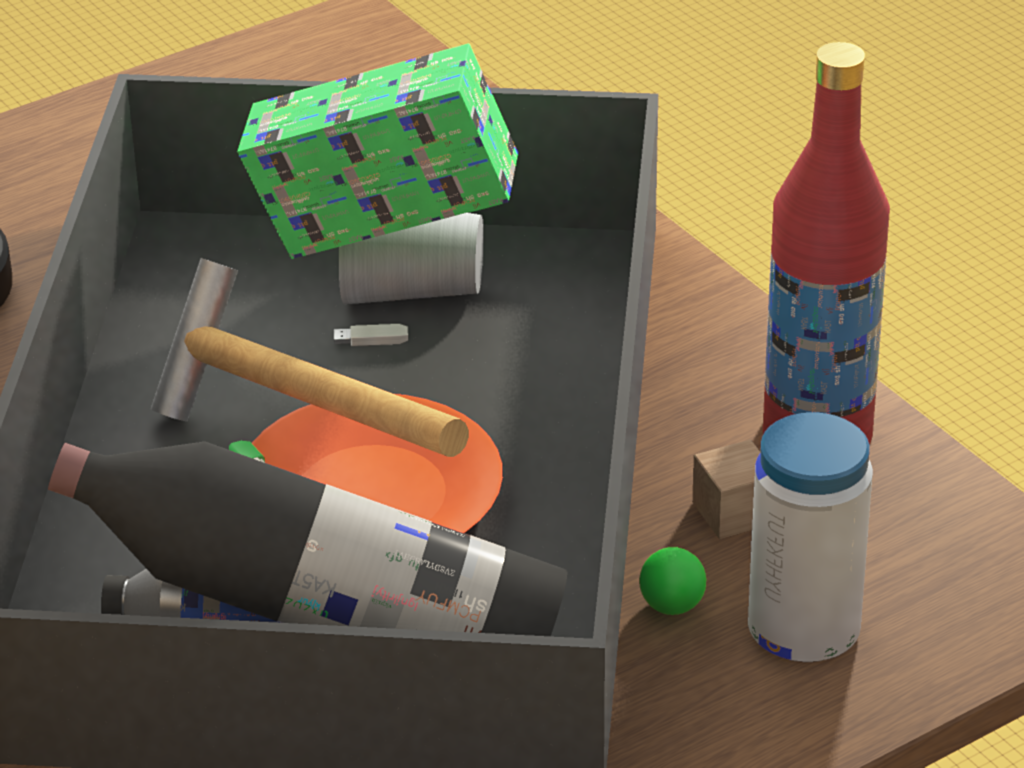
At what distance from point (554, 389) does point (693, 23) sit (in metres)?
1.966

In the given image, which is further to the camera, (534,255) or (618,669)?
(534,255)

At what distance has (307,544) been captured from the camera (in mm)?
1786

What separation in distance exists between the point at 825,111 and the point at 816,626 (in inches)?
12.80

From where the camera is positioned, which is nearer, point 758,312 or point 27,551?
point 27,551

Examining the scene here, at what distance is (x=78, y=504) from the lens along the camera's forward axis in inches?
79.80

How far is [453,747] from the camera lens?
5.884ft

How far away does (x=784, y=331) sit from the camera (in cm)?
200.3

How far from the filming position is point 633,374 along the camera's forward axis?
6.476 ft

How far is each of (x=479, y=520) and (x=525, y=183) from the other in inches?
13.71

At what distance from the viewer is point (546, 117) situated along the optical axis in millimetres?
2221

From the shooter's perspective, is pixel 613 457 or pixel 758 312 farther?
pixel 758 312

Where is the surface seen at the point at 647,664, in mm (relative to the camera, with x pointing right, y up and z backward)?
(85, -176, -1899)

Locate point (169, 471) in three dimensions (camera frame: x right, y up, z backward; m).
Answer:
(-0.203, -0.052, -1.793)

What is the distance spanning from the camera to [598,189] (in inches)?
88.80

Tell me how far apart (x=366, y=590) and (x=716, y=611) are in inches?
10.42

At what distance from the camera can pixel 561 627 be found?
1923mm
